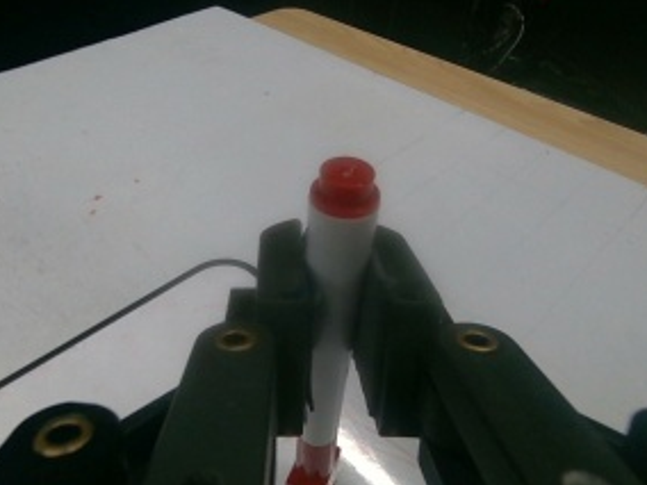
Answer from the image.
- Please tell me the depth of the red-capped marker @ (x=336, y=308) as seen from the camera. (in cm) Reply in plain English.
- The photo places the red-capped marker @ (x=336, y=308) at a depth of 9.2 centimetres.
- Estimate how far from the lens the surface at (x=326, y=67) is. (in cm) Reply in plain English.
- The photo places the surface at (x=326, y=67) at a depth of 38.6 centimetres.
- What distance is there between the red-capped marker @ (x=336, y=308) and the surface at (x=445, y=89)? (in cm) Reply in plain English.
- In the real scene, the red-capped marker @ (x=336, y=308) and the surface at (x=445, y=89) are separated by 35.6 centimetres, point to point.
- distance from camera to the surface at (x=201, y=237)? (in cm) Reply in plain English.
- From the viewpoint of this photo, the surface at (x=201, y=237) is 24.0 centimetres away.
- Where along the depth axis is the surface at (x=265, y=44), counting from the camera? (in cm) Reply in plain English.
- The surface at (x=265, y=44) is at a depth of 41.4 centimetres.
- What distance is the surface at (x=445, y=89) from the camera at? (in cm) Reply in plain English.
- The camera's distance to the surface at (x=445, y=89) comes out to 40.7 centimetres.
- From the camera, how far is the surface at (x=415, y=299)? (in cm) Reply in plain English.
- From where the picture was taken, the surface at (x=415, y=299) is about 7.8 centimetres away.
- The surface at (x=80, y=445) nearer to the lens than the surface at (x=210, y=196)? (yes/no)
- yes
